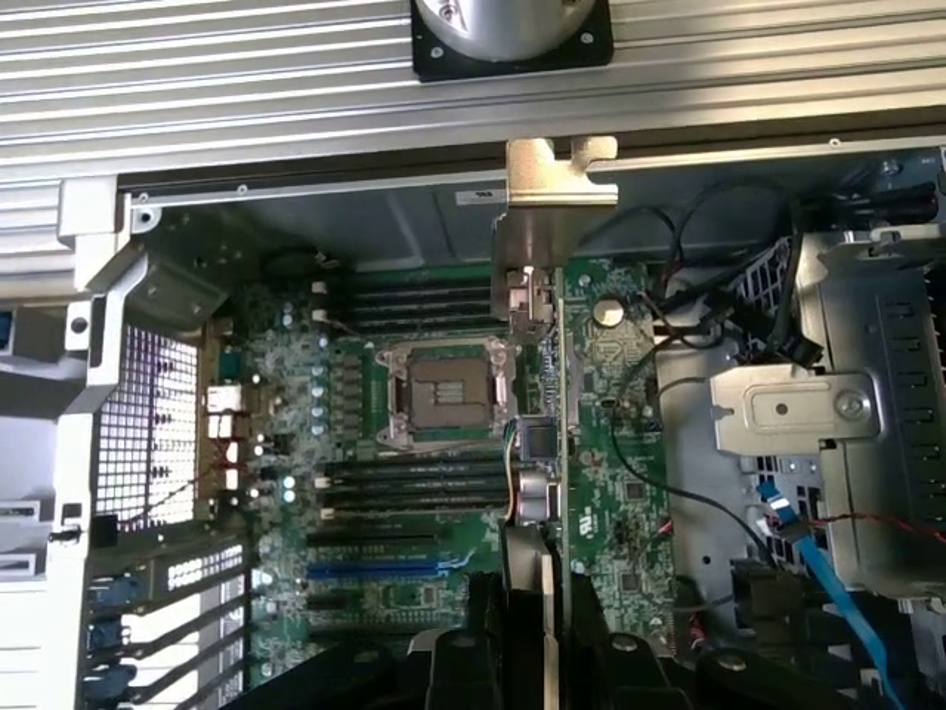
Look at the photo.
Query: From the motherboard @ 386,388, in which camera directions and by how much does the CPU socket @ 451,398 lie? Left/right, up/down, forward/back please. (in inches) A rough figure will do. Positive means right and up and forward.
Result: (+2, +0, +0)
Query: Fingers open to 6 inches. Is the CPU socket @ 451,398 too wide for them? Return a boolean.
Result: False
